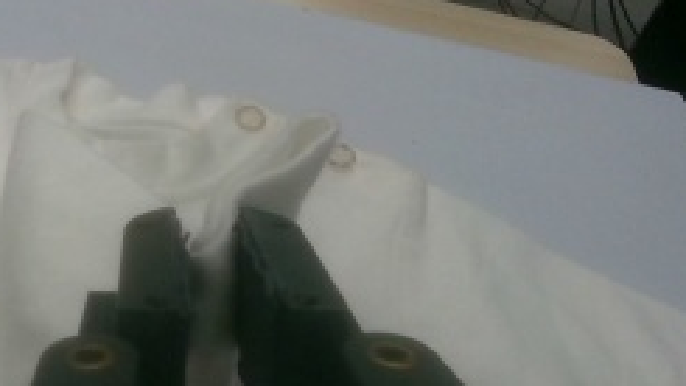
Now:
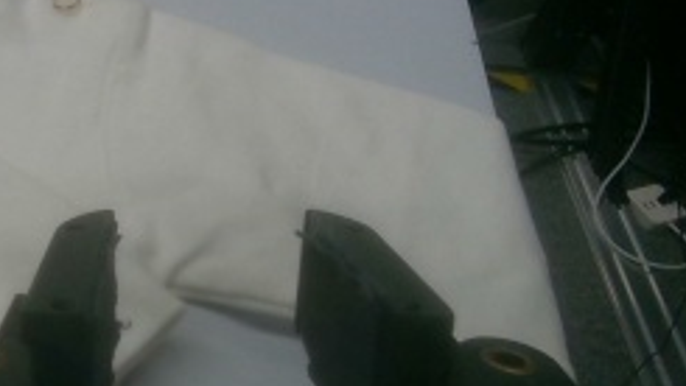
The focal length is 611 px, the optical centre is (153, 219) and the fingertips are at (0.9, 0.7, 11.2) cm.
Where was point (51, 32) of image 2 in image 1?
[327, 188]
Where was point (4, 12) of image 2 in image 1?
[280, 159]
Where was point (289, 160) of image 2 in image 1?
[594, 381]
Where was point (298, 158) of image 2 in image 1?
[603, 380]
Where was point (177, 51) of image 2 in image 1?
[459, 233]
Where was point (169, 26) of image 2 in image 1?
[447, 204]
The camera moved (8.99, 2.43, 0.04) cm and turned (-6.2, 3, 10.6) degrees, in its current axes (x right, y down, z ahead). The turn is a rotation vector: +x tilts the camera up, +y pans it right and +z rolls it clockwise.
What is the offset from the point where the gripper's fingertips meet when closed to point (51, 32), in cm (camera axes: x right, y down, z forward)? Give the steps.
In image 1: (327, 188)
Lens distortion: small
Corrected for the turn = (327, 188) rotated by (6.2, -3, -10.6) degrees = (280, 94)
Parallax in x = 280 - 51 = 229 px
Pixels from centre = 280 - 153 = 127 px
Depth = (focal length × move right - pixels from centre × move ahead) / parallax = (611 × 8.99 - 127 × 0.04) / 229 = (5492.89 - 5.08) / 229 = 5487.81 / 229 = 24.0 cm
Right of the camera = (x - centre x) × depth / focal length = (51 - 153) × 24.0 / 611 = -4.0 cm
Down from the camera = (y - centre y) × depth / focal length = (32 - 219) × 24.0 / 611 = -7.3 cm
Offset = (right, down, depth) - fingertips = (-4.0, -7.3, 24.0) - (0.9, 0.7, 11.2) = (-4.9, -8.0, 12.8) cm
Is that point where the fingertips would close? no
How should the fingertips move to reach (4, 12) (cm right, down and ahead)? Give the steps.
In image 1: (280, 159)
Lens distortion: small
Corrected for the turn = (280, 159) rotated by (6.2, -3, -10.6) degrees = (230, 73)
Parallax in x = 230 - 4 = 226 px
Pixels from centre = 230 - 153 = 77 px
Depth = (focal length × move right - pixels from centre × move ahead) / parallax = (611 × 8.99 - 77 × 0.04) / 226 = (5492.89 - 3.08) / 226 = 5489.81 / 226 = 24.3 cm
Right of the camera = (x - centre x) × depth / focal length = (4 - 153) × 24.3 / 611 = -5.9 cm
Down from the camera = (y - centre y) × depth / focal length = (12 - 219) × 24.3 / 611 = -8.2 cm
Offset = (right, down, depth) - fingertips = (-5.9, -8.2, 24.3) - (0.9, 0.7, 11.2) = (-6.8, -8.9, 13.1) cm
Is that point where the fingertips would close? no
